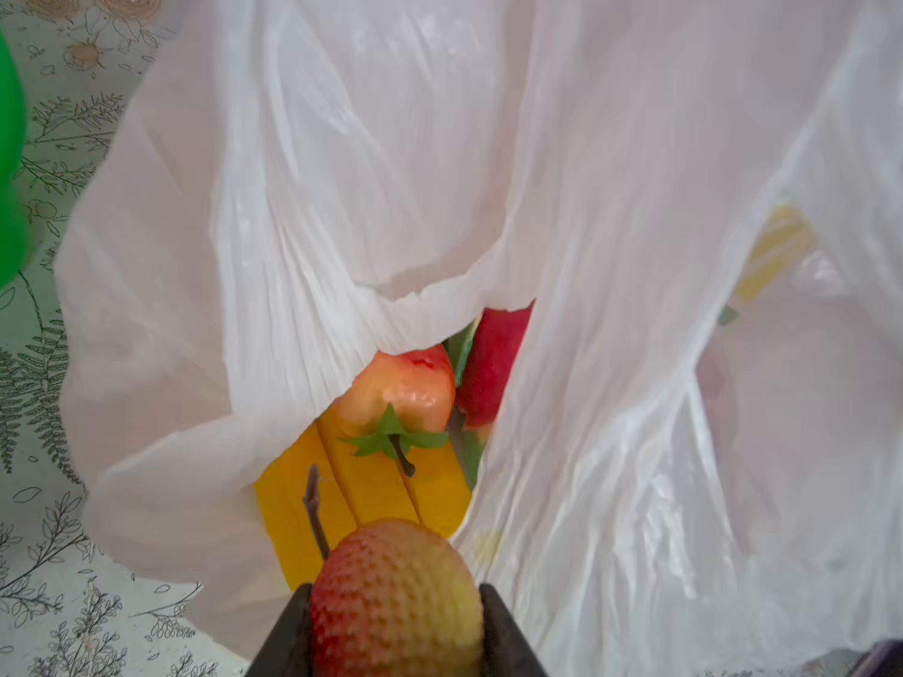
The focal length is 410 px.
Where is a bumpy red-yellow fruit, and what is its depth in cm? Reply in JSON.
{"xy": [396, 605], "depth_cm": 7.3}
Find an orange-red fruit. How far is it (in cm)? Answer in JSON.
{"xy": [411, 379], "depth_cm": 17.1}
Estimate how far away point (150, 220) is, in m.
0.094
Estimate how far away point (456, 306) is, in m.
0.118
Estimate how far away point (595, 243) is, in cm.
8.5
